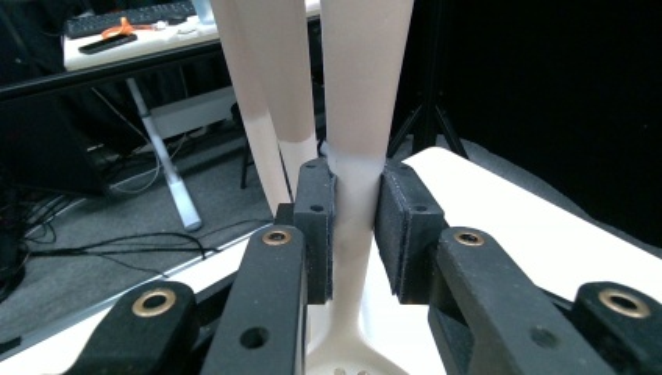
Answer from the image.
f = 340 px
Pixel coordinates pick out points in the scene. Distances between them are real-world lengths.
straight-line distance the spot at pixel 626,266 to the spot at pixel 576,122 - 0.90 m.
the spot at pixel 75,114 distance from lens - 1.65 m.
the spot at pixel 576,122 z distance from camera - 1.13 m.
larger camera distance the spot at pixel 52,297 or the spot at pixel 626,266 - The spot at pixel 52,297.
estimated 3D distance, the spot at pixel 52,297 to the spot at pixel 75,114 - 0.91 m.
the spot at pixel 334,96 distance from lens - 0.08 m.
